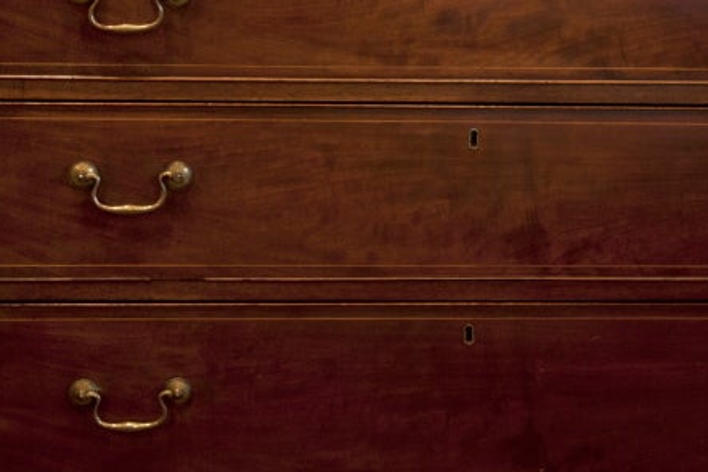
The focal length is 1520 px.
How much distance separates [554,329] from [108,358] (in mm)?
513

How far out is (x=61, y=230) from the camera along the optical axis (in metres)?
1.75

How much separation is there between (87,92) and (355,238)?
339 mm

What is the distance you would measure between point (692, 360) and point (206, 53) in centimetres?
66

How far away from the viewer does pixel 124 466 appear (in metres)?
1.80

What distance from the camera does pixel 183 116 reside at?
1.72 metres

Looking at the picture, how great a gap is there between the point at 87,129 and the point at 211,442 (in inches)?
15.3

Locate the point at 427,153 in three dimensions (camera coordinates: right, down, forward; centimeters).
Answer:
(8, -9, 172)

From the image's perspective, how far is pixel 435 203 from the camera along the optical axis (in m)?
1.73

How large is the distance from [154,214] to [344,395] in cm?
30

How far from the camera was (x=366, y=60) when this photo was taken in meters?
1.70

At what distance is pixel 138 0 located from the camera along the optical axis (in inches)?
66.7

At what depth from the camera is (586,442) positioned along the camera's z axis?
179 centimetres

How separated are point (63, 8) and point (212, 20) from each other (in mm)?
162

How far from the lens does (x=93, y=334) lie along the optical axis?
5.82ft

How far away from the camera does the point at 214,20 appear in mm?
1693

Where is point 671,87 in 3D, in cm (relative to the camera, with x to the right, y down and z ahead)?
(36, -17, 169)

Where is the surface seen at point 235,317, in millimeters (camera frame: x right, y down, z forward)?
(-135, 92, 1770)
